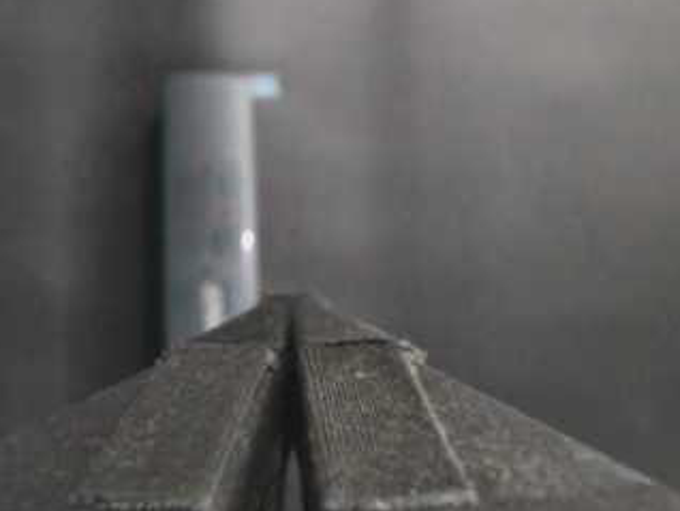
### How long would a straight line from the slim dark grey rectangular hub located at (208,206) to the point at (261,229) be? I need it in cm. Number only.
2.3

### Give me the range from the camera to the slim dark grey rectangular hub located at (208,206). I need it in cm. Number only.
34.1

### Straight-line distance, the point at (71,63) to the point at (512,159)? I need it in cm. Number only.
12.1

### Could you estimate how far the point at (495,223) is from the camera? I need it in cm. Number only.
37.2

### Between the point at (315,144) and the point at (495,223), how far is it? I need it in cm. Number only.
5.4

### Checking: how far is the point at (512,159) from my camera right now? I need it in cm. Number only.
37.4

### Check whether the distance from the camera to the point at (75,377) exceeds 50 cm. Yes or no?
no

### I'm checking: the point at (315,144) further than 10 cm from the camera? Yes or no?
yes

